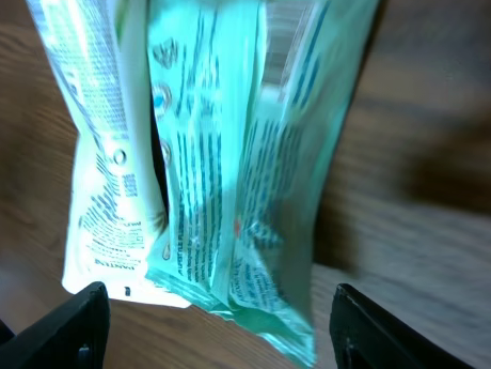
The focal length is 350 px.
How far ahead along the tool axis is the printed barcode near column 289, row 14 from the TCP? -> 1.0 in.
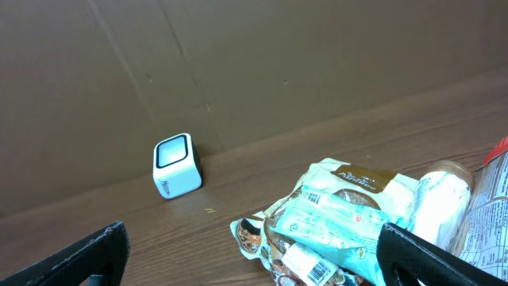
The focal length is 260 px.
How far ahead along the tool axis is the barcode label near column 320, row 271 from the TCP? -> 4.3 in.
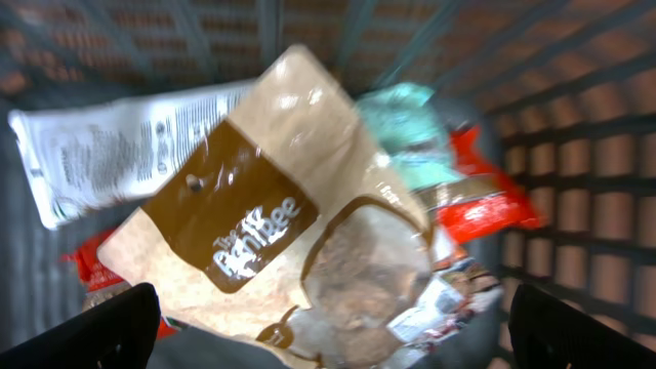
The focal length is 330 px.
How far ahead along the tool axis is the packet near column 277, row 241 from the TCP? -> 2.6 in.
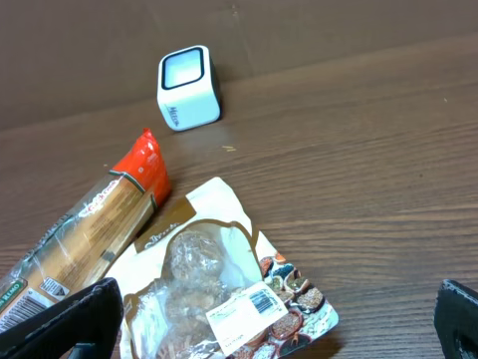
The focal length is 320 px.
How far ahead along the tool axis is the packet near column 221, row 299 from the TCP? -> 4.3 in.
